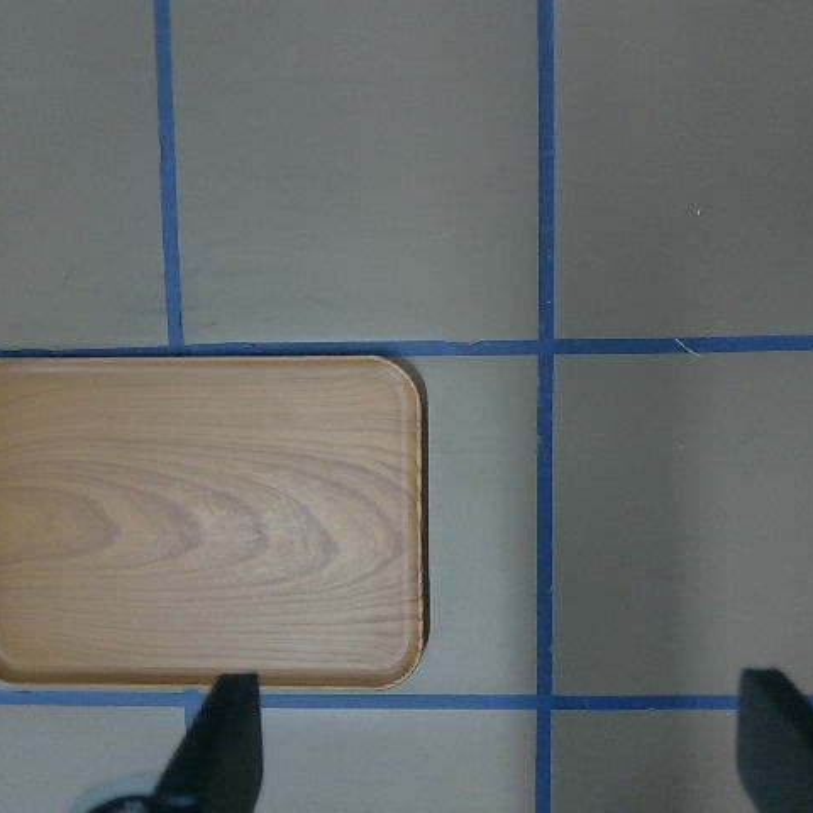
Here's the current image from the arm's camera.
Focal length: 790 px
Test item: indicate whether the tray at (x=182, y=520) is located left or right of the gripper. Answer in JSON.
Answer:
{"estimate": "left"}
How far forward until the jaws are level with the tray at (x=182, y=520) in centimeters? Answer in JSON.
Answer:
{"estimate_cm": 37}
